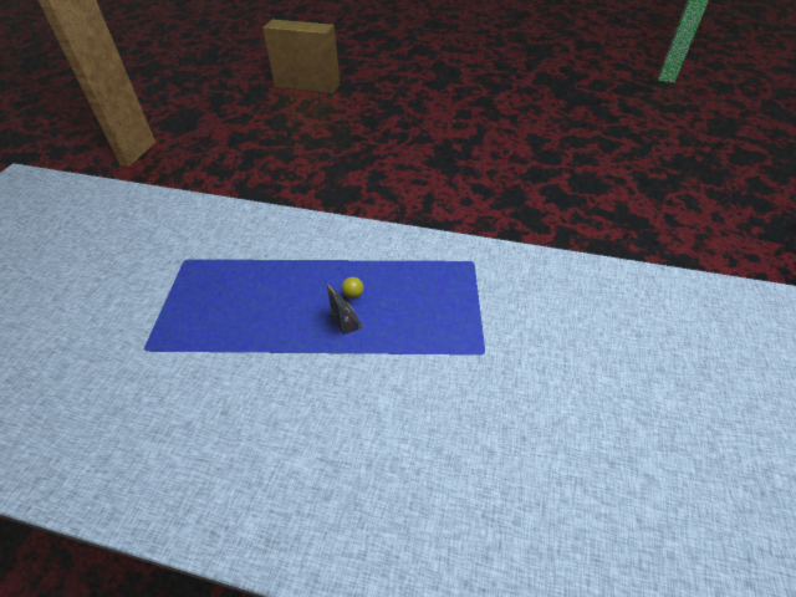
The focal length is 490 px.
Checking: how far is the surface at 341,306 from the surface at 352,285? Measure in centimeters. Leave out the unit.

8

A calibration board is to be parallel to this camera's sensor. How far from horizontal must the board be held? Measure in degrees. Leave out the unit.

42

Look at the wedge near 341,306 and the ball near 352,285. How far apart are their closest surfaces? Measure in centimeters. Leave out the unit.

1

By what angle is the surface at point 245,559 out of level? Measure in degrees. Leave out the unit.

0

